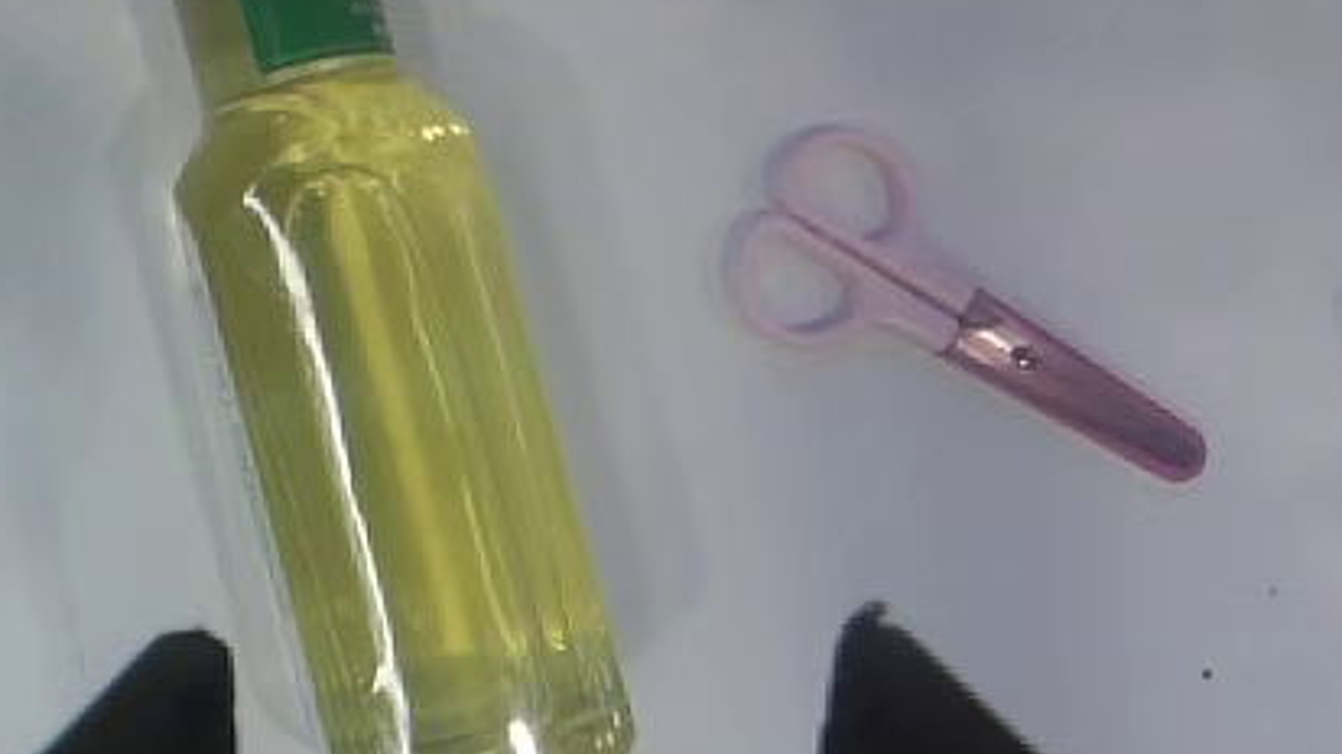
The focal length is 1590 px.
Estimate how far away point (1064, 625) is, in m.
0.376
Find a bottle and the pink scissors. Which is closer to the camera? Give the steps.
Bottle: at (339, 209), depth ≈ 30.2 cm
Pink scissors: at (895, 281), depth ≈ 37.2 cm
Comparison: 30.2 < 37.2
Closer to the camera: bottle
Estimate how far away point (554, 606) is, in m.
0.307
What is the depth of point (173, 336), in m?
0.351
